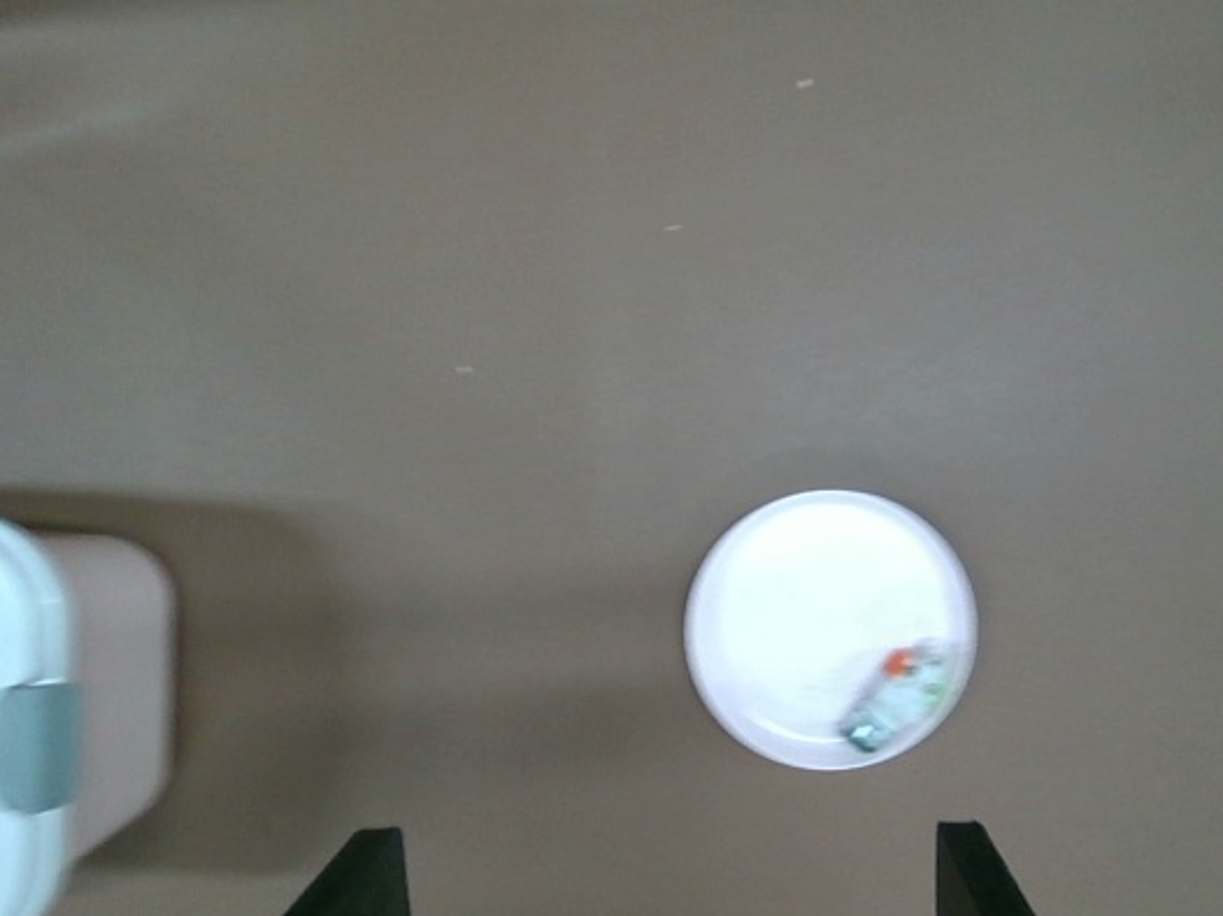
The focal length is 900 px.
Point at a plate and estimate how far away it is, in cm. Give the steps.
Position in the image: (831, 591)
Edges: (687, 630), (975, 630)
Size in the image = 975 − 687 = 288 px
Real size ≈ 18.9 cm
Depth = focal length × real size / size in the image = 900 × 18.9 / 288 = 59.1 cm
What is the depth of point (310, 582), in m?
0.608
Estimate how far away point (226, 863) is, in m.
0.617
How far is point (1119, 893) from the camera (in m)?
0.612
